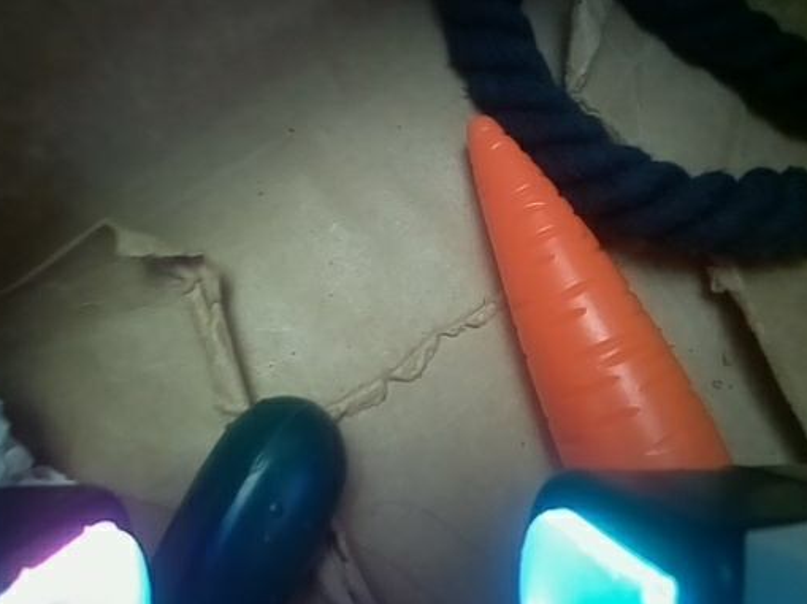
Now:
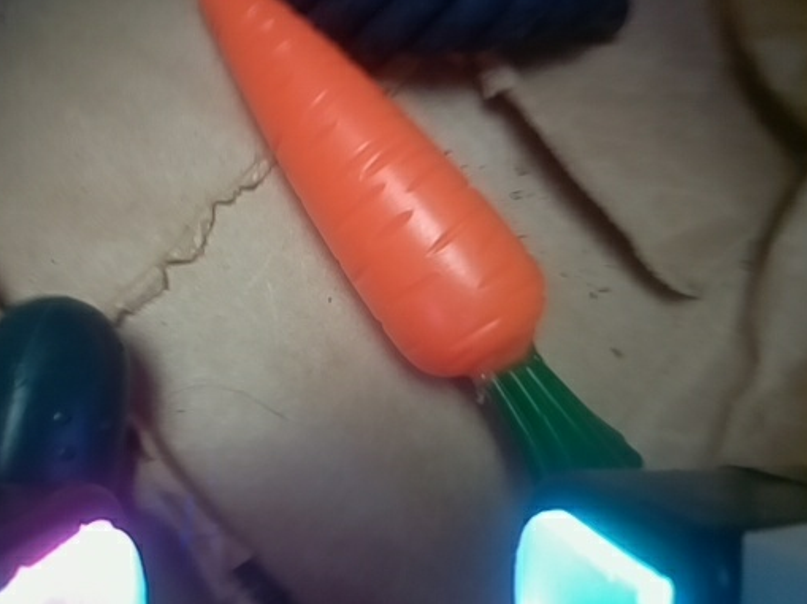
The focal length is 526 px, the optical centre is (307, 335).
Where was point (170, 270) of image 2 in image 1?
[390, 385]
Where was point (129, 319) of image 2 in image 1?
[346, 420]
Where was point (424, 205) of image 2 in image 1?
[629, 378]
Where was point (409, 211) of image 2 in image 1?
[616, 381]
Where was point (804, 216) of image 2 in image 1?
out of view
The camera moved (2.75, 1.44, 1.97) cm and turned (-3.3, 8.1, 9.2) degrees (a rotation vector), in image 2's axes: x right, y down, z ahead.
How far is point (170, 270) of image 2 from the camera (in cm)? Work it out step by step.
In image 1: (390, 385)
Lens distortion: small
Corrected for the turn = (390, 385) rotated by (3.3, -8.1, -9.2) degrees = (319, 346)
Shift in x = 319 - 170 = 149 px
Pixels from centre = 319 - 307 = 12 px
Depth = (focal length * move right - pixels from centre * move ahead) / shift = (526 * 2.75 - 12 * 1.97) / 149 = (1446.5 - 23.64) / 149 = 1422.86 / 149 = 9.5 cm
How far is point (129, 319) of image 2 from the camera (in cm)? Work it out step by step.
In image 1: (346, 420)
Lens distortion: small
Corrected for the turn = (346, 420) rotated by (3.3, -8.1, -9.2) degrees = (282, 388)
Shift in x = 282 - 129 = 153 px
Pixels from centre = 282 - 307 = -25 px
Depth = (focal length * move right - pixels from centre * move ahead) / shift = (526 * 2.75 - (-25) * 1.97) / 153 = (1446.5 - (-49.25)) / 153 = 1495.75 / 153 = 9.8 cm
